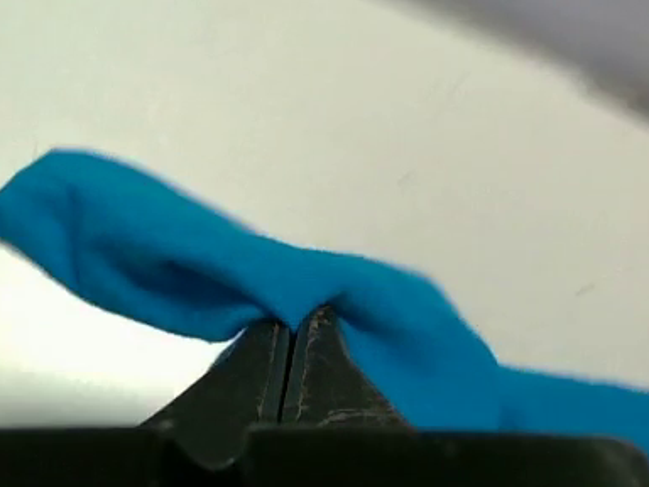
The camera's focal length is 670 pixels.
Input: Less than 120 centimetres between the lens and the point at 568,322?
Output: Yes
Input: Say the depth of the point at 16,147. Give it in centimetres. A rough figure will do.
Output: 43
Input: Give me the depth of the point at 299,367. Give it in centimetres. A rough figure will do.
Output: 10
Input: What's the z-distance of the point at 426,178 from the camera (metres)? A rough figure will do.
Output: 0.57
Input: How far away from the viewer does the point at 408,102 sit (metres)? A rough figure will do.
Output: 0.59
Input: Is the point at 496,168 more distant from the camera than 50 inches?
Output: No
